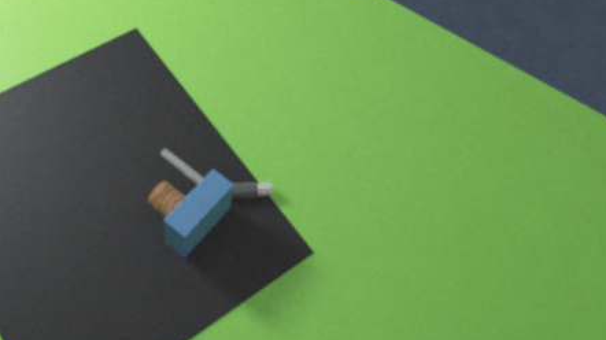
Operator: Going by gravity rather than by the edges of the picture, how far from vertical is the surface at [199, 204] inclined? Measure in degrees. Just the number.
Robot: 90
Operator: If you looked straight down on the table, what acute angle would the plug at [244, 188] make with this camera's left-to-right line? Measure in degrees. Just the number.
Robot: 8
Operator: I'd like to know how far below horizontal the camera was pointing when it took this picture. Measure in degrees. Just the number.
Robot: 61
